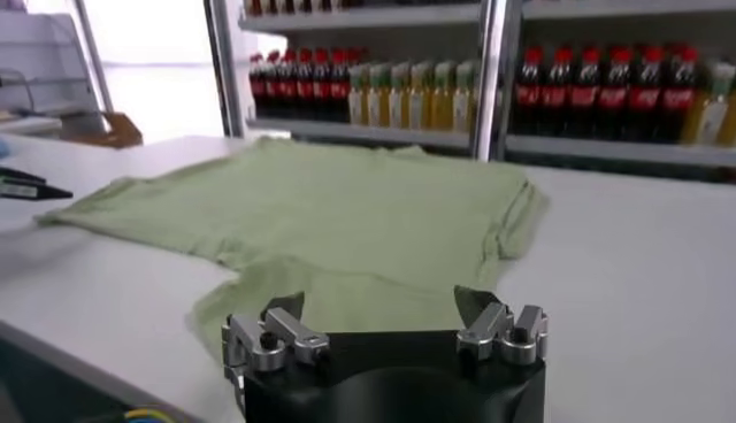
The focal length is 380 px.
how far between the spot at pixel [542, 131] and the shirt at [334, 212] 85.3 cm
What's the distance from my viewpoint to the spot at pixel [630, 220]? 45.6 cm
